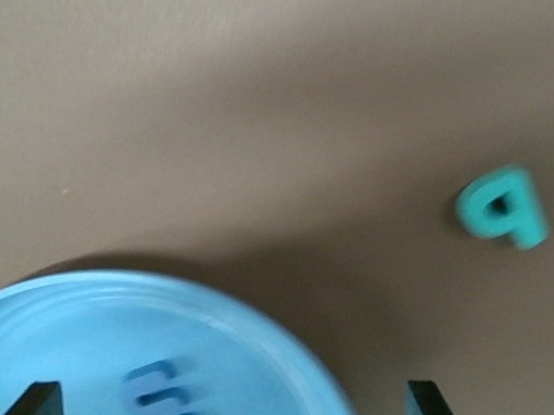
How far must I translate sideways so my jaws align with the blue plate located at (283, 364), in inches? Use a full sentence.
For the fingers to line up with the blue plate located at (283, 364), the hand should shift 0.6 inches to the right.
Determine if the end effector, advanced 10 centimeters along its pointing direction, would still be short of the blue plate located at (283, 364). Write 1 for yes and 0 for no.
0
